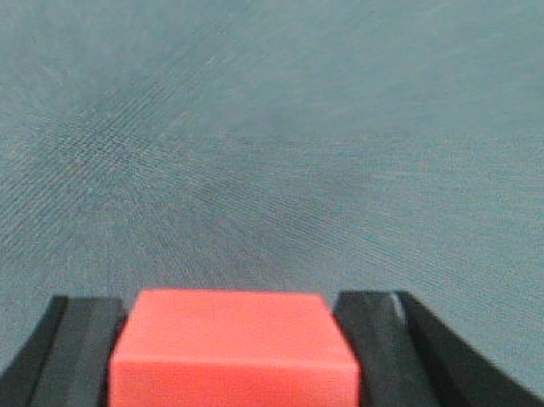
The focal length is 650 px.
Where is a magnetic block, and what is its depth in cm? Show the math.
Location: (234, 393)
Edges: (109, 394), (359, 394)
Span in pixels = 359 - 109 = 250 px
Actual span ≈ 3.4 cm
Depth = focal length × actual span / span in pixels = 650 × 3.4 / 250 = 8.8 cm
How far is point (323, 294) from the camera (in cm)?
23.6
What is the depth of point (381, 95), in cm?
26.4
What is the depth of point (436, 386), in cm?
8.6
